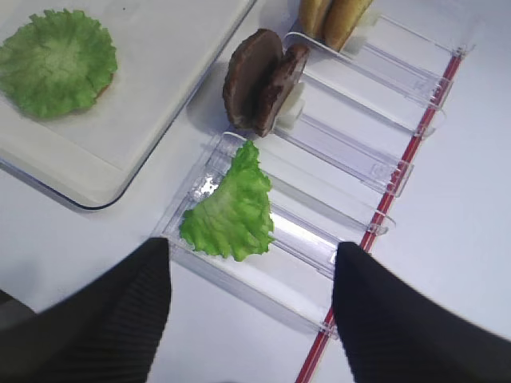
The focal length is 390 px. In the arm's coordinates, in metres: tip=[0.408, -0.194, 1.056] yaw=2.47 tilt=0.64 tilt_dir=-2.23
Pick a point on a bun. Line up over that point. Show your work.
Bun: at (345, 13)
Where the gripper would land: (257, 274)
Offset right in the image ≈ 0.079 m
Offset up in the image ≈ 0.227 m
Image right, in the arm's axes = (cos(yaw), sin(yaw)) = (cos(2.47), sin(2.47)) = (-0.783, 0.622)
Image up, in the arm's axes = (-sin(yaw), cos(yaw)) = (-0.622, -0.783)
Move = offset right × image right + offset up × image up = 0.079 × (-0.783, 0.622) + 0.227 × (-0.622, -0.783) = (-0.203, -0.129) m
Goal = tip + move = (0.408, -0.194) + (-0.203, -0.129) = (0.205, -0.323) m
Distance to move = √((-0.203)² + (-0.129)²) = 0.241 m
Already lined up (within 0.02 m)? 0.241 ≥ 0.02, so no
